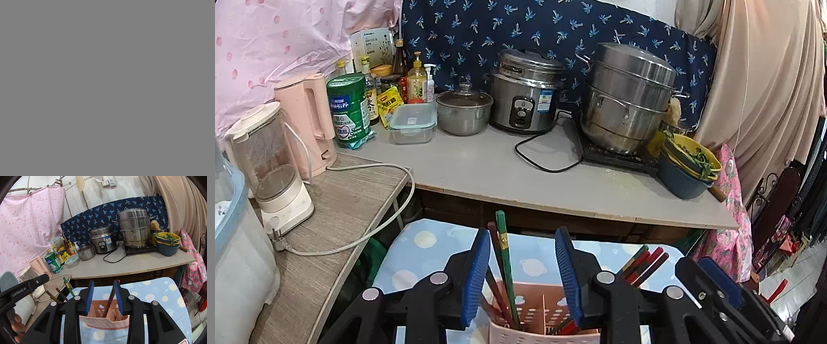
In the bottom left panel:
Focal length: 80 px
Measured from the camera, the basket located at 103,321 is 186 mm away.
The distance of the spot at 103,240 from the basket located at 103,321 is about 656 mm.
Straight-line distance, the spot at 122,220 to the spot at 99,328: 691 mm.
